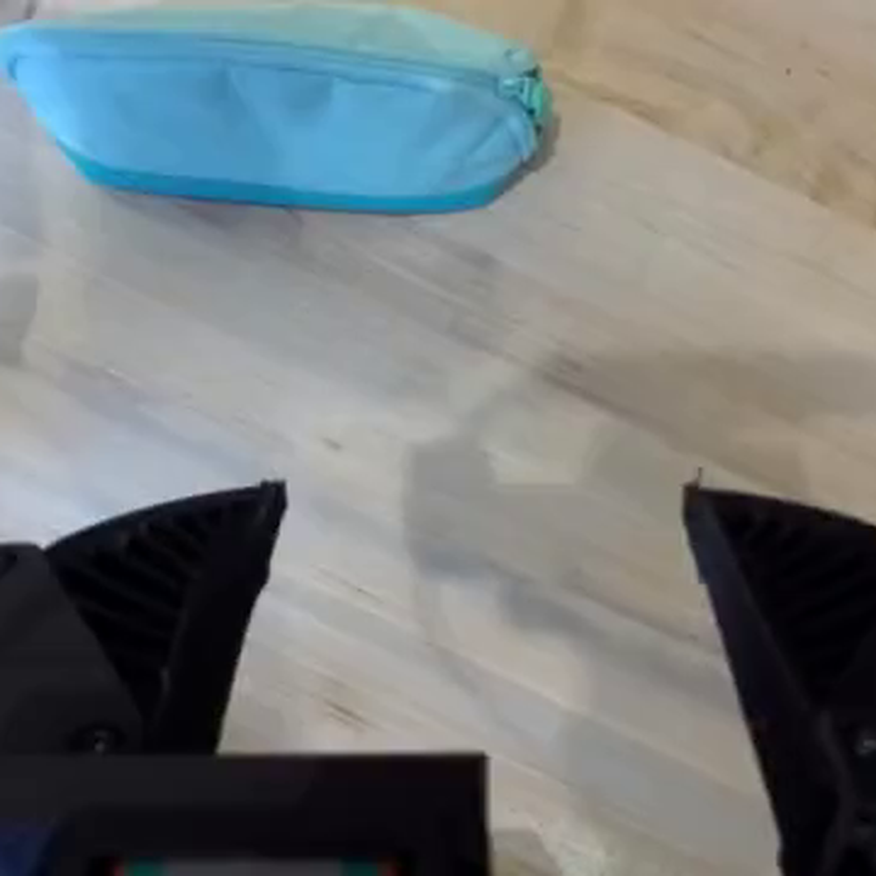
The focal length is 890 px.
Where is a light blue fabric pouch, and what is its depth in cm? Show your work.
Pixel: (295, 105)
Opposite edges: (23, 92), (548, 116)
Apparent size = sqrt((548 - 23)**2 + (116 - 92)**2) = 526 px
True size ~ 22.3 cm
Distance from the camera = focal length * true size / apparent size = 890 * 22.3 / 526 = 37.7 cm
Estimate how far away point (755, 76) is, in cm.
43.4
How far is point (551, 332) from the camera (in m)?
0.45
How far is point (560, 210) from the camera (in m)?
0.44
